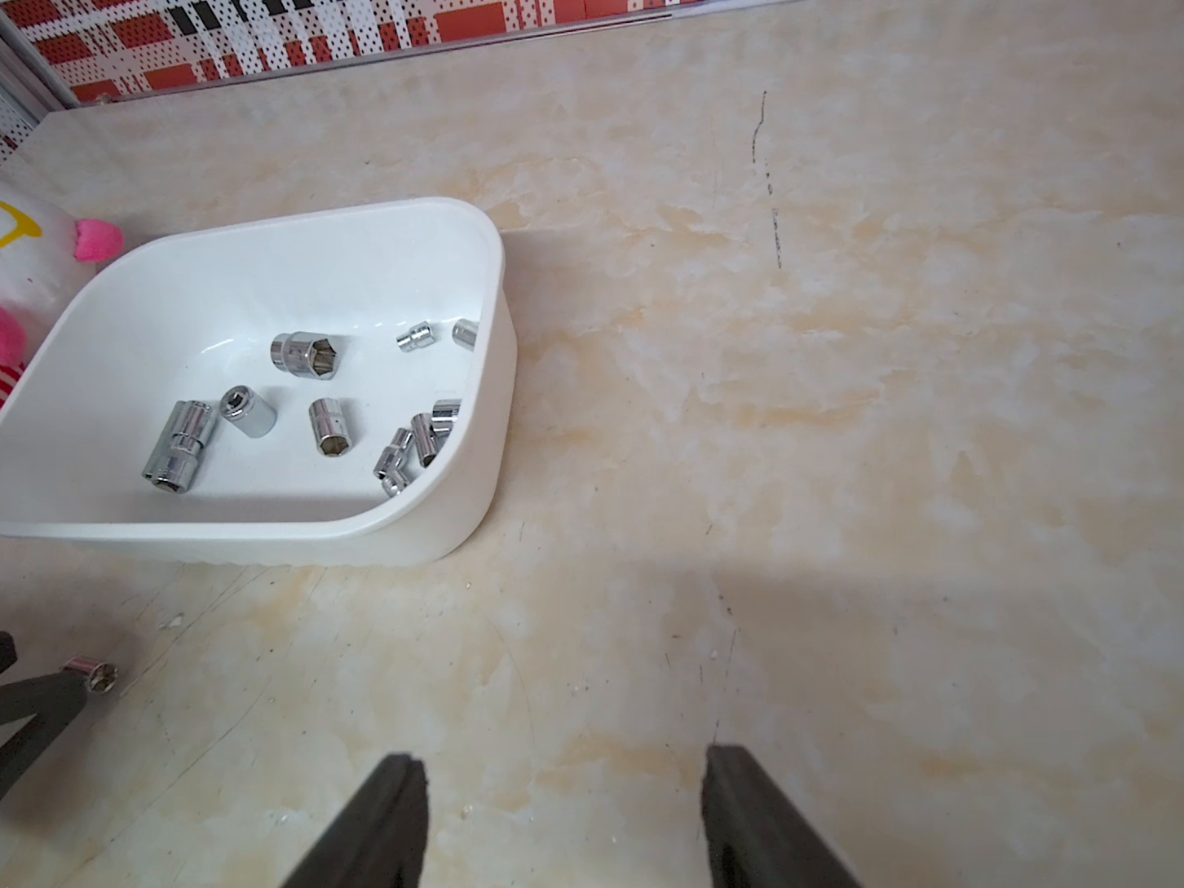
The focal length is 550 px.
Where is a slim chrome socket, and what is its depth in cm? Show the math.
Pixel: (190, 426)
Edge pixels: (162, 488), (201, 401)
Size in pixels = √((201 - 162)² + (488 - 401)²) = 95 px
Real size ≈ 5.0 cm
Depth = focal length × real size / size in pixels = 550 × 5.0 / 95 = 28.9 cm
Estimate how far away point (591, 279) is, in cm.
31.3
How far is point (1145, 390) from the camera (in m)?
0.22
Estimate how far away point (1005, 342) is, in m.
0.24
